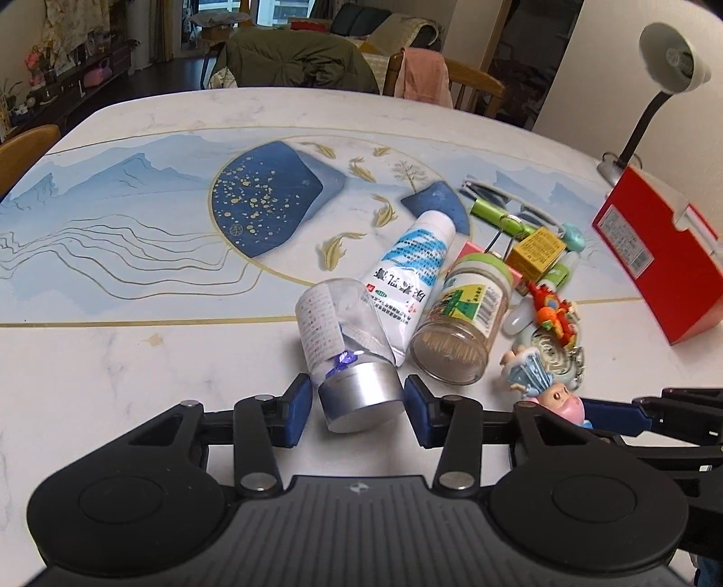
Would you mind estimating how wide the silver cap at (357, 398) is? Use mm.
around 34mm

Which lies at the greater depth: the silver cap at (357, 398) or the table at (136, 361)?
the table

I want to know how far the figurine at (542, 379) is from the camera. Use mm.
around 170mm

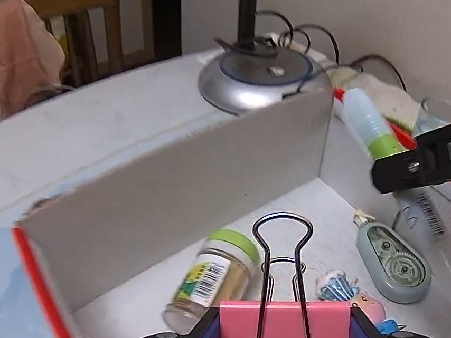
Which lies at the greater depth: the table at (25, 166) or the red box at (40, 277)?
the table

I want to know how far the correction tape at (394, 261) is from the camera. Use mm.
around 330mm

